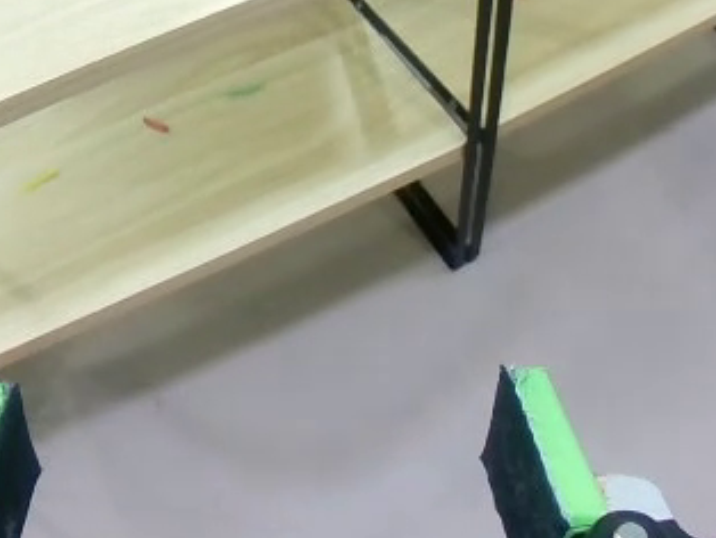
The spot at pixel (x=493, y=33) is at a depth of 45.3 cm.
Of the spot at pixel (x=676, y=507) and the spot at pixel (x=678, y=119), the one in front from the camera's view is the spot at pixel (x=676, y=507).
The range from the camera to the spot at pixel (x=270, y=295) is 66.4 cm.
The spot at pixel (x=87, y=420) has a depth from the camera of 60.8 cm.
